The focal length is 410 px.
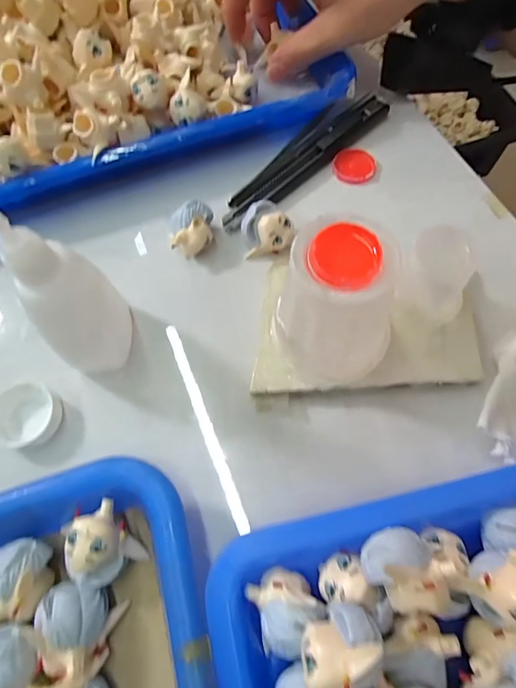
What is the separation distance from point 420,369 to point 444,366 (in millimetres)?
11

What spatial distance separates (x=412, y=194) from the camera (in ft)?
0.812

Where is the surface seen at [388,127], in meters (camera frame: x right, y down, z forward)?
(0.085, -0.141, 0.267)

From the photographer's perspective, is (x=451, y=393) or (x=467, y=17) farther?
(x=467, y=17)

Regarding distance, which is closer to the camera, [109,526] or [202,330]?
[109,526]

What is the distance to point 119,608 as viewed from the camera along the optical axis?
0.526 ft

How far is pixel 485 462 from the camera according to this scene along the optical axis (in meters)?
0.176

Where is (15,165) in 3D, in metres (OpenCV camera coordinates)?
(-0.131, -0.097, 0.222)

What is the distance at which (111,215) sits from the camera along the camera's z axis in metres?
0.247

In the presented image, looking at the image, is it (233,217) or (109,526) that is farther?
(233,217)

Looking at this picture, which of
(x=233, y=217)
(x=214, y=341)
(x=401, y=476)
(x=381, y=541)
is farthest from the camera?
(x=233, y=217)

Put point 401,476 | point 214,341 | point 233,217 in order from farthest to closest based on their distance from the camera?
point 233,217, point 214,341, point 401,476

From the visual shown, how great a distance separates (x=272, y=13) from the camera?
270mm

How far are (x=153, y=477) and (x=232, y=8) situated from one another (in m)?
0.269

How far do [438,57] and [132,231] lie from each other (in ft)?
0.705

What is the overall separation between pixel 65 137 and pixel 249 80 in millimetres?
118

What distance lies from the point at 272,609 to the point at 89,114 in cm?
25.5

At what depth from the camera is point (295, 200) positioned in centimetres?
24.8

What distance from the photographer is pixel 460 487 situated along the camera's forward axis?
15.6 centimetres

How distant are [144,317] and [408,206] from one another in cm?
16.6

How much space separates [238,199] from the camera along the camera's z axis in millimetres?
243

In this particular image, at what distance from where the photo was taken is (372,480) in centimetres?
17.9

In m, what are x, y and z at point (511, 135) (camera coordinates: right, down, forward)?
(0.335, -0.276, 0.542)
